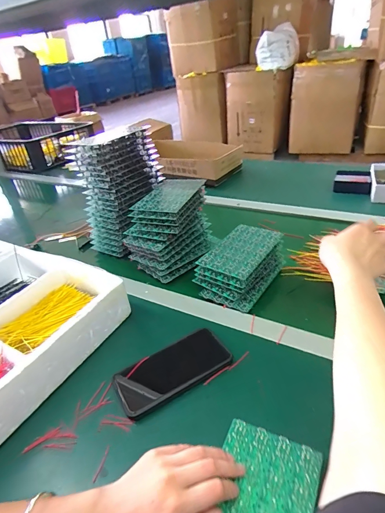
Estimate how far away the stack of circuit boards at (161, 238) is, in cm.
71.0
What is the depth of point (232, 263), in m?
0.60
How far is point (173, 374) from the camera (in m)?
0.47
